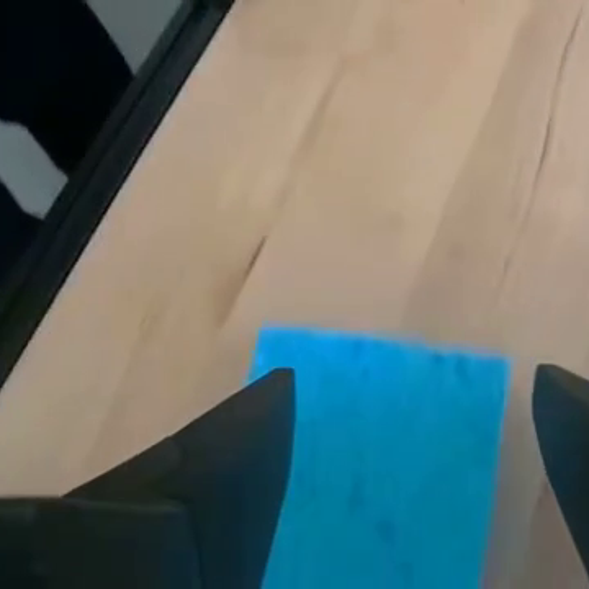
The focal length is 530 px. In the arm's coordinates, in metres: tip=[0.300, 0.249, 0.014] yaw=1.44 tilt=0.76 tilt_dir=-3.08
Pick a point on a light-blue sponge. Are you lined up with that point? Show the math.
Light-blue sponge: at (380, 450)
Going straight down, the gripper lands at: (425, 399)
Error right in the picture ~ -0.011 m
Error up in the picture ~ -0.011 m
Picture right, in the arm's axes = (cos(yaw), sin(yaw)) = (cos(1.44), sin(1.44)) = (0.130, 0.991)
Picture up, in the arm's axes = (-sin(yaw), cos(yaw)) = (-0.991, 0.130)
Move = error right * picture right + error up * picture up = -0.011 * (0.130, 0.991) + (-0.011) * (-0.991, 0.130) = (0.009, -0.012) m
Goal = tip + move = (0.300, 0.249) + (0.009, -0.012) = (0.309, 0.237) m
Distance to move = sqrt(0.009**2 + (-0.012)**2) = 0.015 m
Lined up (within 0.02 m)? 0.015 < 0.02, so yes
